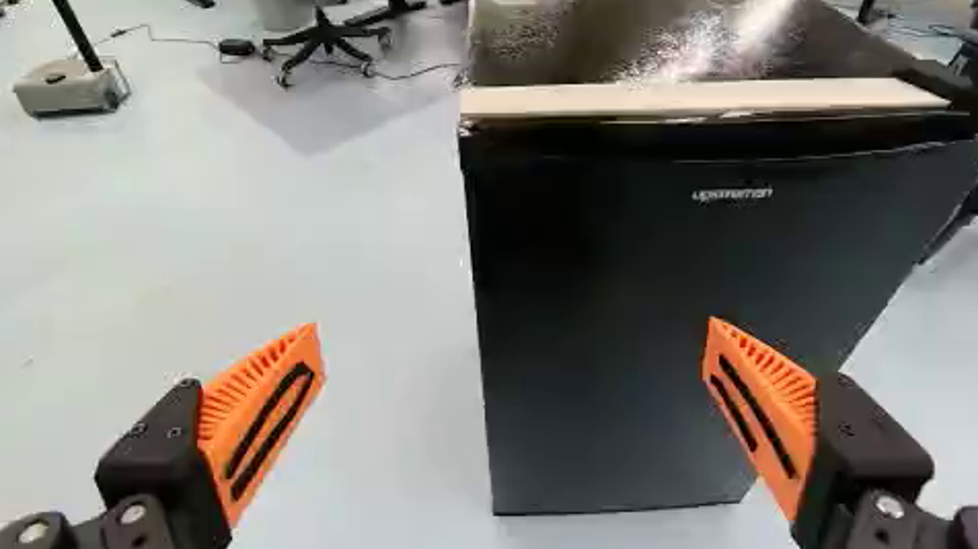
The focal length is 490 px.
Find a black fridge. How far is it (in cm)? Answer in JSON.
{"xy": [646, 206], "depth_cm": 44.1}
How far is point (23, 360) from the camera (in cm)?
116.9
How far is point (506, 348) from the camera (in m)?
0.570
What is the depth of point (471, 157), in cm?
40.3
